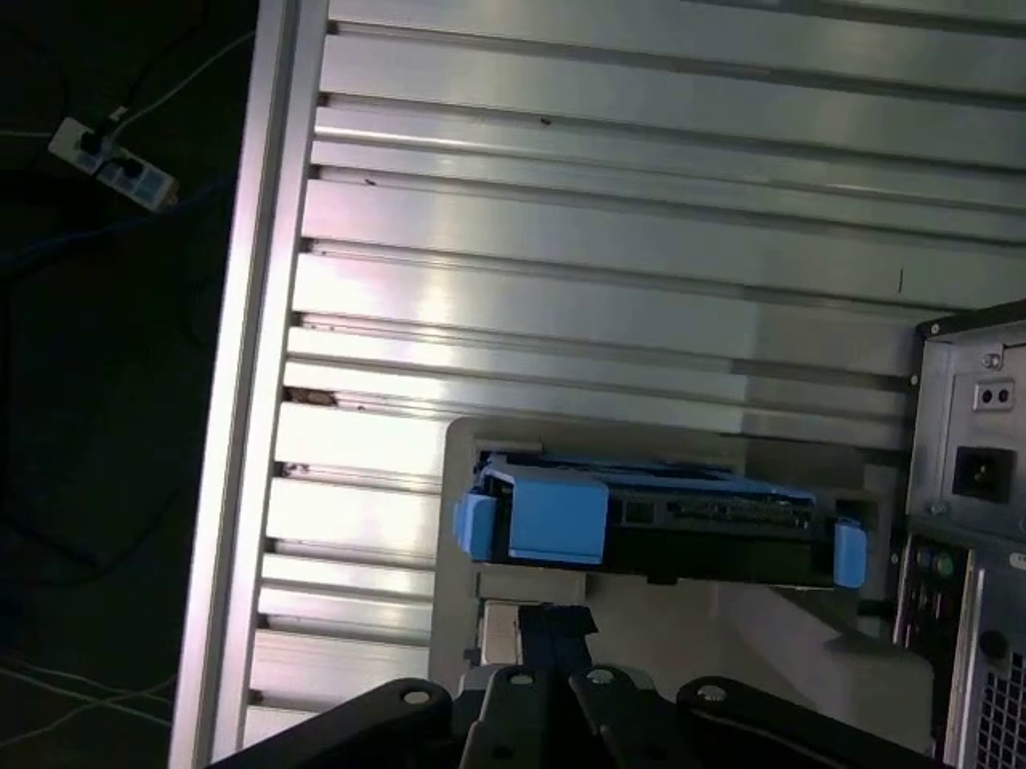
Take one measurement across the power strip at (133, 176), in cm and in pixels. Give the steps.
Physical size ≈ 24.2 cm
Edges: (57, 133), (175, 201)
Size in pixels = √((175 - 57)² + (201 - 133)²) = 136 px
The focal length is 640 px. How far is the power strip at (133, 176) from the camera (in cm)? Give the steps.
Depth = focal length · physical size / size in pixels = 640 · 24.2 / 136 = 113.9 cm
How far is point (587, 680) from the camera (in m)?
0.112
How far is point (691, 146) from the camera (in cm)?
34.3
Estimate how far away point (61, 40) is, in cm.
117.5
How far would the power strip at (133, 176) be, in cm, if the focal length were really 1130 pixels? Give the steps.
Depth = focal length · physical size / size in pixels = 1130 · 24.2 / 136 = 201.1 cm
